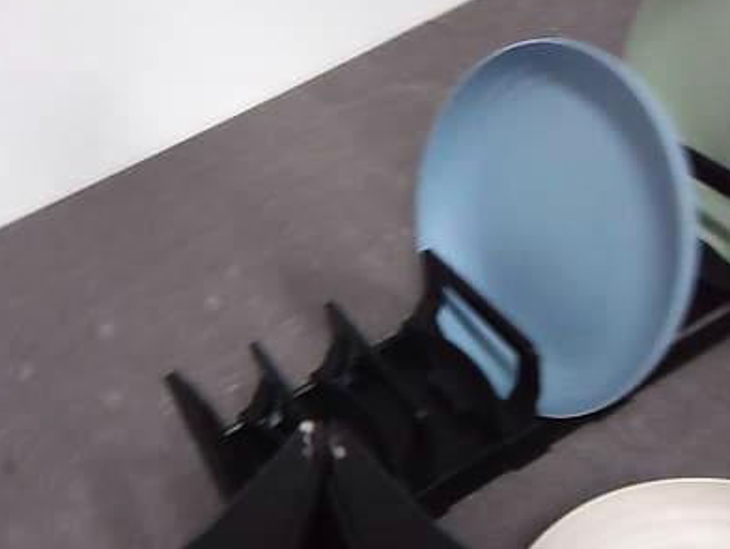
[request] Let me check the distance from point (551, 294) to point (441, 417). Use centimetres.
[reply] 9.6
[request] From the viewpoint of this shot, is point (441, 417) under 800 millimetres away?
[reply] Yes
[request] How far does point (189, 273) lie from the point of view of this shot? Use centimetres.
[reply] 66.2
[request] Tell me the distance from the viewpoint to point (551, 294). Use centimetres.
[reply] 48.1
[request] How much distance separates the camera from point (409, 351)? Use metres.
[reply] 0.538
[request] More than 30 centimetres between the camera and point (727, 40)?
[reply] Yes
